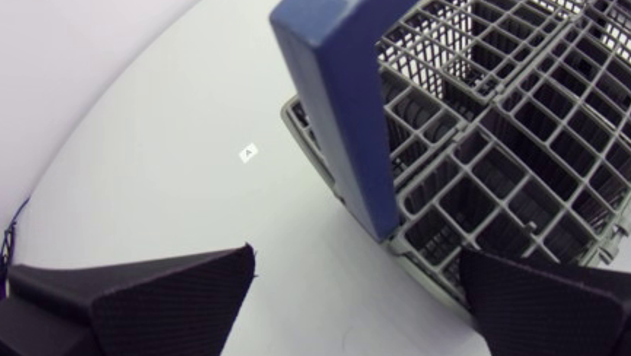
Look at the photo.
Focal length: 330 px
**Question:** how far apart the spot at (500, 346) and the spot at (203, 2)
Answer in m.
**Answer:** Straight line: 0.610m.

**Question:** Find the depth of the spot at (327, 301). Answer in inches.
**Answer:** Around 9.2in.

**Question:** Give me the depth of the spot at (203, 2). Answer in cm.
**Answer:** I'd estimate 50.0cm.

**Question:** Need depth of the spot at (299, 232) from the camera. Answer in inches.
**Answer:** I'd say 10.4in.

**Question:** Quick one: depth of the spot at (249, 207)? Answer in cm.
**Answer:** The camera is 29.0cm from the spot at (249, 207).

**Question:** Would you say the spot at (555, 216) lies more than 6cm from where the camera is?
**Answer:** yes

